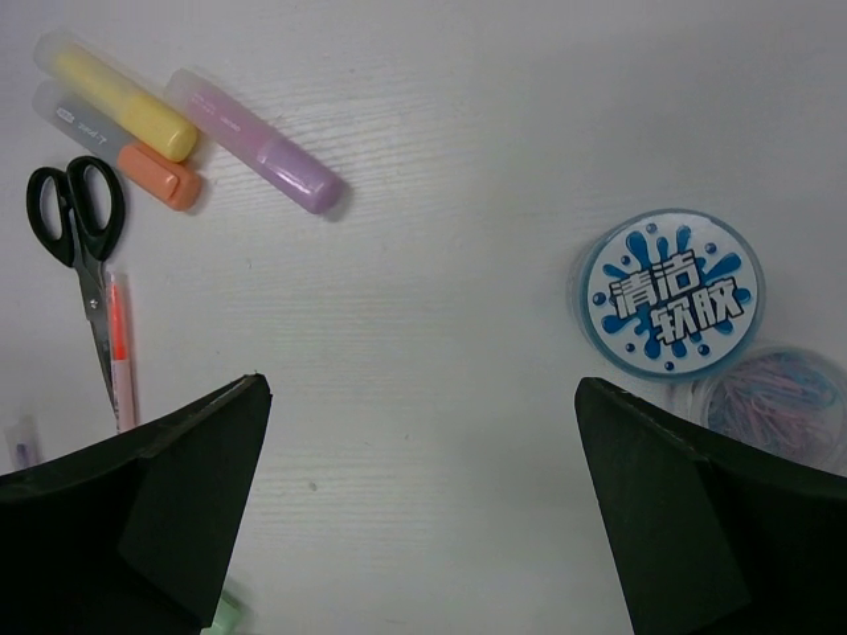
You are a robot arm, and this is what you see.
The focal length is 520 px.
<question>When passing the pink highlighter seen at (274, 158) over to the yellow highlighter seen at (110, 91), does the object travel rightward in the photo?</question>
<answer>no</answer>
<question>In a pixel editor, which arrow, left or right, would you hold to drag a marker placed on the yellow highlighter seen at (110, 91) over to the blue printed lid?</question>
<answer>right</answer>
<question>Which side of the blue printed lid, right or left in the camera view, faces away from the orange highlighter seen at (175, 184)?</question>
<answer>right</answer>
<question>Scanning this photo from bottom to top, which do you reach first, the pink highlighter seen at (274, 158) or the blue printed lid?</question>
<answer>the blue printed lid</answer>
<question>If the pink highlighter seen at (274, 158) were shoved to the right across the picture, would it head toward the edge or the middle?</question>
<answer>the middle</answer>
